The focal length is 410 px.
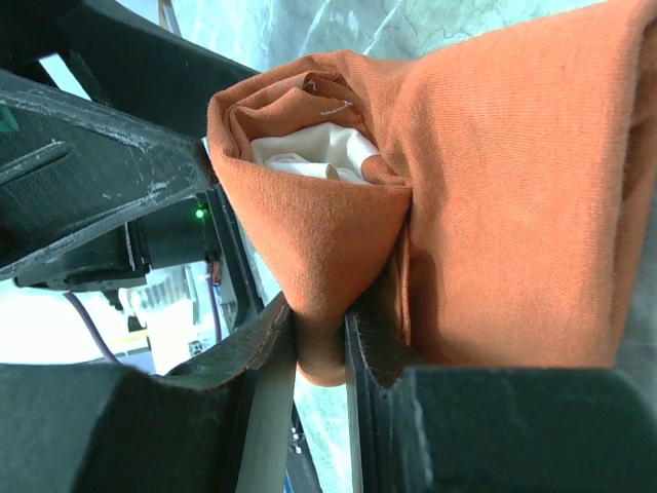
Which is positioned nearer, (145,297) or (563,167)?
(563,167)

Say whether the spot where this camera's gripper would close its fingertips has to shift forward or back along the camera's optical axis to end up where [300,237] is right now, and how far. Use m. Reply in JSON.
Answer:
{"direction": "back", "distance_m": 0.049}

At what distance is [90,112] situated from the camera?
0.327ft

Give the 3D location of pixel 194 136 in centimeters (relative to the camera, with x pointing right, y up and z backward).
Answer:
(-6.0, 4.6, -17.0)

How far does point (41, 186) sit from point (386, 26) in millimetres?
108

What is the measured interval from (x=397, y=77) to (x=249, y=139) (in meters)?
0.044

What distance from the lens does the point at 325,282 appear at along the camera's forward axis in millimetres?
108

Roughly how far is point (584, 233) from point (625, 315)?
0.055ft

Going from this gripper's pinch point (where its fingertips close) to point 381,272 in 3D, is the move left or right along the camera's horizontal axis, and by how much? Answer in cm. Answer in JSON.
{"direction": "right", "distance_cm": 1.8}

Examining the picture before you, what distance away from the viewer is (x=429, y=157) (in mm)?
94

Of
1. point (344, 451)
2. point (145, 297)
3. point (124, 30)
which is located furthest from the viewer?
point (145, 297)

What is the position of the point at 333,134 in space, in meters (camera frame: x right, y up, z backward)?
(-0.001, 0.032, -0.117)

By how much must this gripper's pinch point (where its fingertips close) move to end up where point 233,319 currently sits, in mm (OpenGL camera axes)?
(-89, -50, -219)

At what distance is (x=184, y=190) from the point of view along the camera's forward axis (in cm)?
10.9

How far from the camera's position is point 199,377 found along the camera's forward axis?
67 millimetres

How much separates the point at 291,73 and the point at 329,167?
0.122ft

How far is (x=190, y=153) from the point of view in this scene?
0.104 meters

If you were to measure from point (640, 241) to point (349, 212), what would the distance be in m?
0.057

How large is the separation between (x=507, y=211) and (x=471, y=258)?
15 millimetres

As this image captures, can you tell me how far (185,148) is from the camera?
104mm

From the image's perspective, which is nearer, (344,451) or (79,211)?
(79,211)

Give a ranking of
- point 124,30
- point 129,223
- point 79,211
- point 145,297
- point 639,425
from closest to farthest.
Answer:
point 639,425
point 79,211
point 124,30
point 129,223
point 145,297

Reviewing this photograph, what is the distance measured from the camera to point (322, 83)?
118 mm

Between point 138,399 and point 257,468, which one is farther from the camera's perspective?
point 257,468

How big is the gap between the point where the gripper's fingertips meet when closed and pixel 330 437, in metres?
0.114

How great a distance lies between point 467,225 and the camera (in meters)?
0.090

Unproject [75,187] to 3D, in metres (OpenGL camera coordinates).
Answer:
(-0.073, 0.016, -0.111)
